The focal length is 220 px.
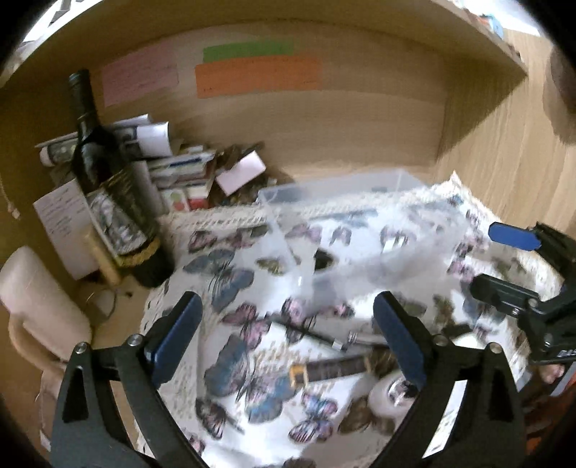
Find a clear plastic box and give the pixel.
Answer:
(360,230)

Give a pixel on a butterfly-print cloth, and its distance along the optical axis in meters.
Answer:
[230,360], 0.184 meters

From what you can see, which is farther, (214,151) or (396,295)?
(214,151)

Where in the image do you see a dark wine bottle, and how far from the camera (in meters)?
[107, 187], 0.165 meters

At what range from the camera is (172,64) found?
0.24m

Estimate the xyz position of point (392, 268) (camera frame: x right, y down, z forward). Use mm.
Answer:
(114, 39, 219)

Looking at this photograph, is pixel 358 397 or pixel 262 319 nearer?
pixel 358 397

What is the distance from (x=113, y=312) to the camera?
0.22 m

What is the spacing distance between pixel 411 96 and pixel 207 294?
0.51 m

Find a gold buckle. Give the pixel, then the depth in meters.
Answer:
(297, 376), 0.167 meters

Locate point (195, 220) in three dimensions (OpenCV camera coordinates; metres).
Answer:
(-0.134, -0.017, 0.298)

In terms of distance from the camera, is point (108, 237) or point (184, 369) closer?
point (184, 369)

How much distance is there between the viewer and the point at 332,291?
0.669 ft

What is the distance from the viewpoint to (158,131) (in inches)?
8.11

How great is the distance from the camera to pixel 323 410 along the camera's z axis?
145 millimetres

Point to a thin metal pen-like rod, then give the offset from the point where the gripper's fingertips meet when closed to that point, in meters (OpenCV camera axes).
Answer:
[317,336], offset (0.030, 0.070, 0.074)

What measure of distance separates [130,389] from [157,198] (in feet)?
0.86

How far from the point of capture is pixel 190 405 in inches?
5.51

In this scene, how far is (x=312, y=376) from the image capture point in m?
0.17

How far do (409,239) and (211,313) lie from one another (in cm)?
30.2

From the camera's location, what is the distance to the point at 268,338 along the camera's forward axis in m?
0.20

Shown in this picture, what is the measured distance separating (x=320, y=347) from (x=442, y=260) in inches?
8.75

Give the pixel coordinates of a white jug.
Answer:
(39,298)
